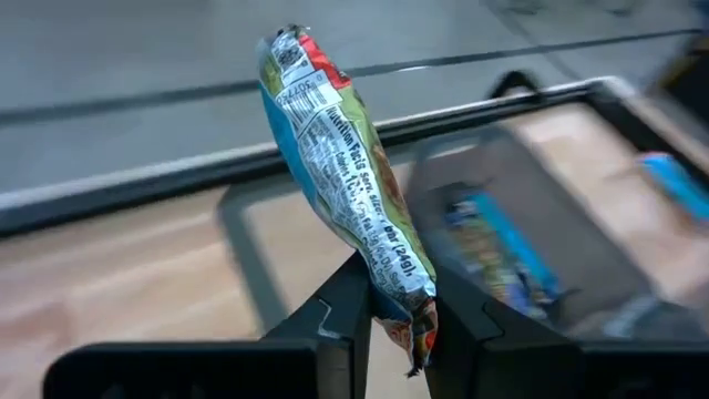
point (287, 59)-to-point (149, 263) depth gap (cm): 16
